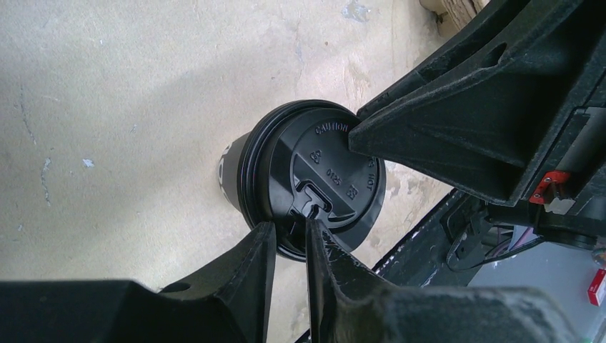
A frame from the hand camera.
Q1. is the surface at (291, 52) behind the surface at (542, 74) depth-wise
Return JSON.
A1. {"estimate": true}

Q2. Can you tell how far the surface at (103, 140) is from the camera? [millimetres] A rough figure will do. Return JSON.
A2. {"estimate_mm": 208}

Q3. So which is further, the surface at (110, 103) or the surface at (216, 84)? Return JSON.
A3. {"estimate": "surface at (216, 84)"}

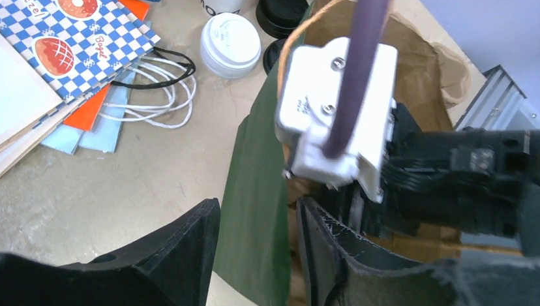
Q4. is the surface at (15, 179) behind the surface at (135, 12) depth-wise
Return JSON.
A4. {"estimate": false}

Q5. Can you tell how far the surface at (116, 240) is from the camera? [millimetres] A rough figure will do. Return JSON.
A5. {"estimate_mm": 359}

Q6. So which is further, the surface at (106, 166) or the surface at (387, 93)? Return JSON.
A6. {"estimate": "surface at (106, 166)"}

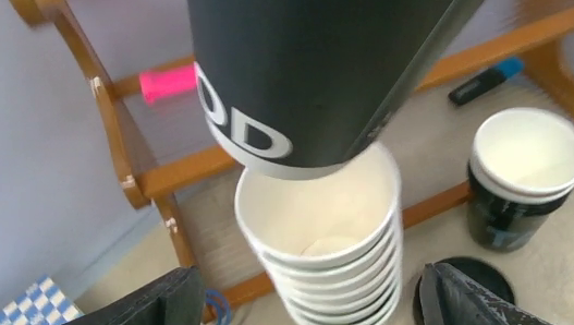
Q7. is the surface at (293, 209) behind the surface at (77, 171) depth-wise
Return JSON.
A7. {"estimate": false}

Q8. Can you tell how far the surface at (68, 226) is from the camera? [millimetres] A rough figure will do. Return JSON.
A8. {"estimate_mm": 484}

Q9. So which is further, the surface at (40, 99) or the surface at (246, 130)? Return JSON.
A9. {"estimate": "surface at (40, 99)"}

